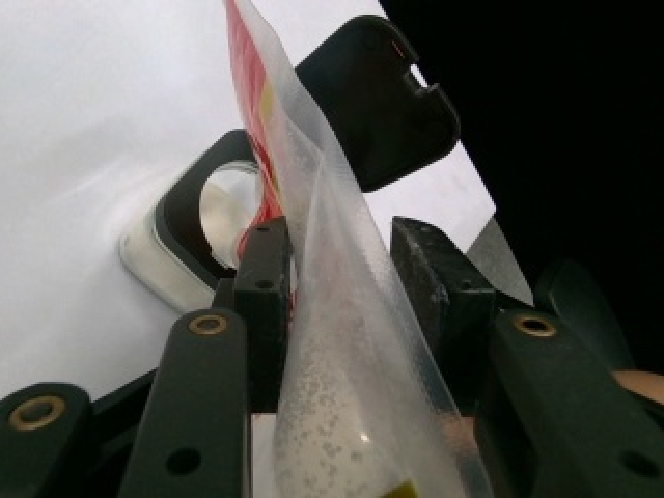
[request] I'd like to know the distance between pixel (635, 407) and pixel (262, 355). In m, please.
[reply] Measured in 3D, the distance from pixel (635, 407) to pixel (262, 355) is 0.058 meters.
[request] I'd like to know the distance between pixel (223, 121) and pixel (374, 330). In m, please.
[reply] Measured in 3D, the distance from pixel (223, 121) to pixel (374, 330) is 0.264 meters.
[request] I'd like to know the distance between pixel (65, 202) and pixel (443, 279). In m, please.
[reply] Measured in 3D, the distance from pixel (65, 202) to pixel (443, 279) is 0.225 meters.
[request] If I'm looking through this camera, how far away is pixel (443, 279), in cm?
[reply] From where the picture was taken, pixel (443, 279) is about 8.6 centimeters away.
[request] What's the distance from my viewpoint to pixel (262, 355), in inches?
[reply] The z-distance from the camera to pixel (262, 355) is 3.3 inches.
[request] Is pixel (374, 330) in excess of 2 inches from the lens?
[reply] Yes
